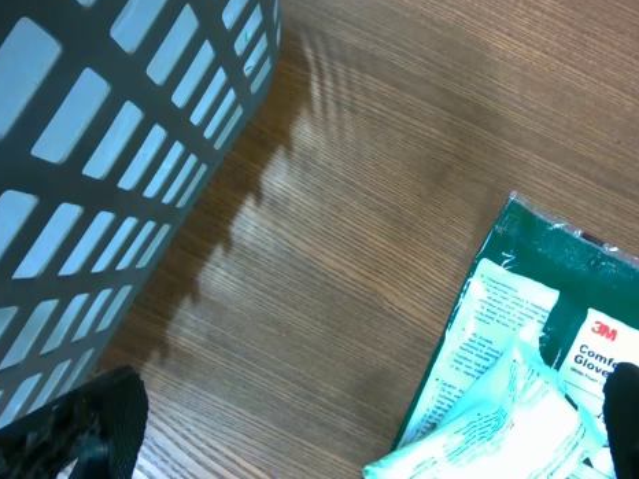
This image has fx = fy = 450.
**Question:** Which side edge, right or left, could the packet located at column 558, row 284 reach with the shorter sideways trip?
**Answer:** Right

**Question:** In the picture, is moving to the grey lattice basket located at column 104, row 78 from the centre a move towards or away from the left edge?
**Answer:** Towards

